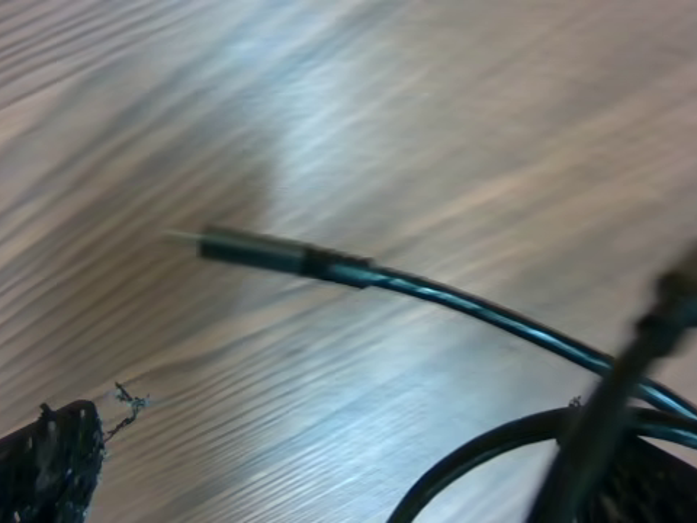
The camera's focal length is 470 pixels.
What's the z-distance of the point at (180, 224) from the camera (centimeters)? 20.9 cm, roughly.
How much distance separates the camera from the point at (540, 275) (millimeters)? 256 mm.
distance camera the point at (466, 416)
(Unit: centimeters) 26.5 cm, roughly.
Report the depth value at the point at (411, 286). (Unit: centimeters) Close to 24.0 cm.
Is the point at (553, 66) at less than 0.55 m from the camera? yes
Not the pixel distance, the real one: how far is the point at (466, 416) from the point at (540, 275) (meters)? Close to 0.088 m.
